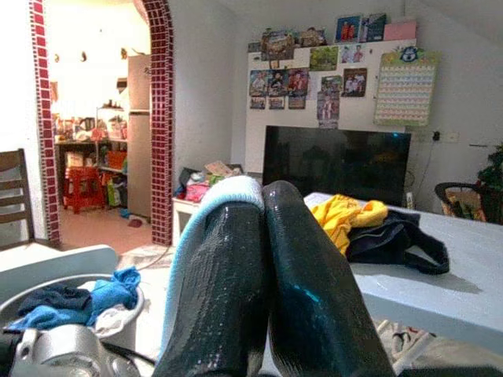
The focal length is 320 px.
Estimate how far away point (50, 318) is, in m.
0.681
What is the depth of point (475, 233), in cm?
101.7
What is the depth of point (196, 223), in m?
0.084
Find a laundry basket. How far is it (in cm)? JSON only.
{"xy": [124, 338], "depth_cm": 78.8}
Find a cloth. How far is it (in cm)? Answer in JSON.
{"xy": [58, 296], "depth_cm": 74.9}
